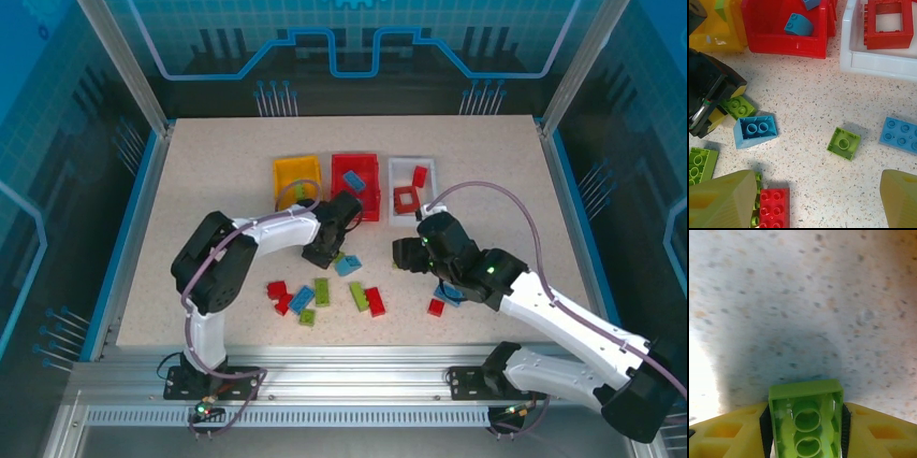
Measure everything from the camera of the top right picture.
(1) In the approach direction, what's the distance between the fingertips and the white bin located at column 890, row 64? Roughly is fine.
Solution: 17 cm
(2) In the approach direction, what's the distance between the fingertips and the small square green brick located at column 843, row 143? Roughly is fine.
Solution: 13 cm
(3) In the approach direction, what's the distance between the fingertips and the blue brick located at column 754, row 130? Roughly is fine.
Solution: 17 cm
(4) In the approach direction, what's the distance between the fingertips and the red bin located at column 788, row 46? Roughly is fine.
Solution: 23 cm
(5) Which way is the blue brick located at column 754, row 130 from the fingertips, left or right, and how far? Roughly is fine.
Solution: Left 8 cm
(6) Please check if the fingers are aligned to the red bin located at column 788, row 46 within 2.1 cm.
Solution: No
